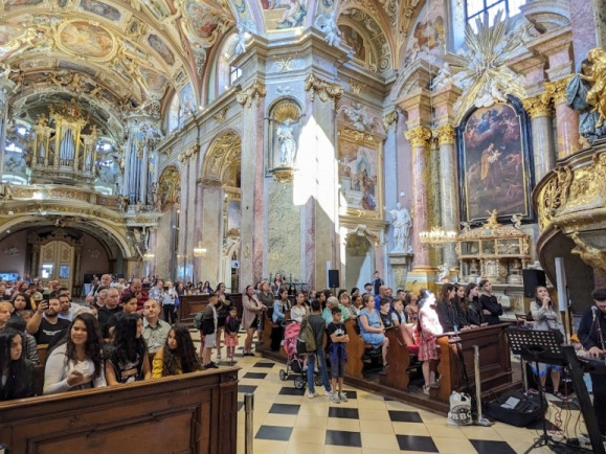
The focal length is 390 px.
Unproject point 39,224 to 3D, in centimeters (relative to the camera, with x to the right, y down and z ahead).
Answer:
(-1350, -14, 1951)

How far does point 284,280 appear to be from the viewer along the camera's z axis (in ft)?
34.8

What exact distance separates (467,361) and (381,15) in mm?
12530

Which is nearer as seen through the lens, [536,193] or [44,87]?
[536,193]

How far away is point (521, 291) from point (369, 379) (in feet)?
19.6

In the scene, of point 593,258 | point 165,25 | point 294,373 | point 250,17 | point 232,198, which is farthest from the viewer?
point 232,198

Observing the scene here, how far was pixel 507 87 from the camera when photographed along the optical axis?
10.9 m

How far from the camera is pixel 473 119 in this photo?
1169cm

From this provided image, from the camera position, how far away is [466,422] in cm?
416

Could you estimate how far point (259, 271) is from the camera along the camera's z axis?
36.5ft

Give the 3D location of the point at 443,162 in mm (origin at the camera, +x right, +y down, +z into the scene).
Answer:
(4208, -1943, 12099)

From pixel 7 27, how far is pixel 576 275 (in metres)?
20.7

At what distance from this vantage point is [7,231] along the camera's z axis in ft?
58.7

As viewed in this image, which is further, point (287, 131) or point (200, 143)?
point (200, 143)

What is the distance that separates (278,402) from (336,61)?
33.9 ft

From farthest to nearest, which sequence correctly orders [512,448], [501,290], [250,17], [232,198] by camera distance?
1. [232,198]
2. [250,17]
3. [501,290]
4. [512,448]

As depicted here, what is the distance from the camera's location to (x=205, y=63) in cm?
1568

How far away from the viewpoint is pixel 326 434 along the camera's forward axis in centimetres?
386

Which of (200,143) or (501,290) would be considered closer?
(501,290)

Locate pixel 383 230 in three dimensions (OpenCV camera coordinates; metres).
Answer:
(2.65, 0.12, 13.21)

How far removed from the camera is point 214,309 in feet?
20.3

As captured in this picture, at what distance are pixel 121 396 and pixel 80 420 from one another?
0.23 metres

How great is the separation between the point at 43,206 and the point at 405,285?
15.9 metres
